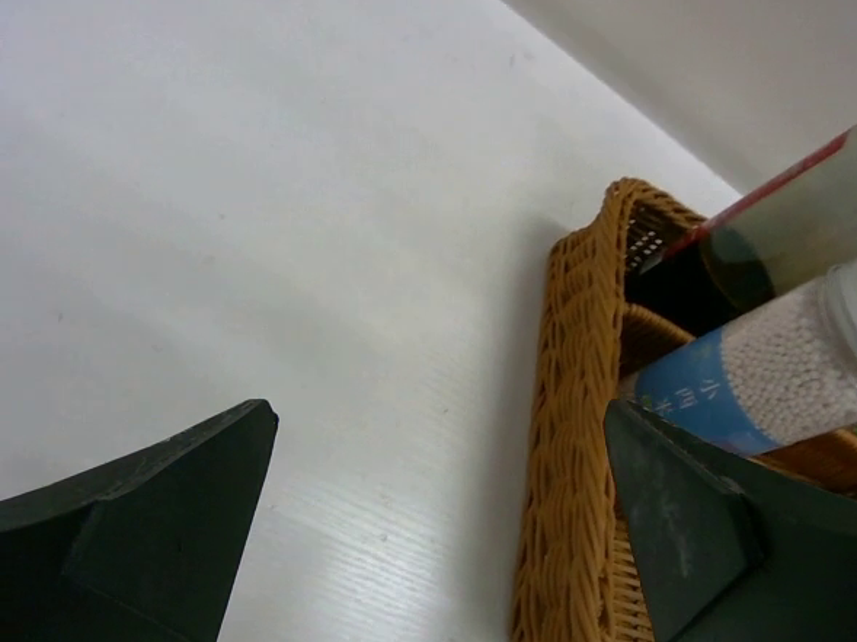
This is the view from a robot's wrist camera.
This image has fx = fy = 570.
Operator: How far laterally do the gripper fingers have to travel to be aligned with the wicker tray at pixel (x=579, y=622)? (Unit: metres) Roughly is fine.
Robot: 0.05 to the right
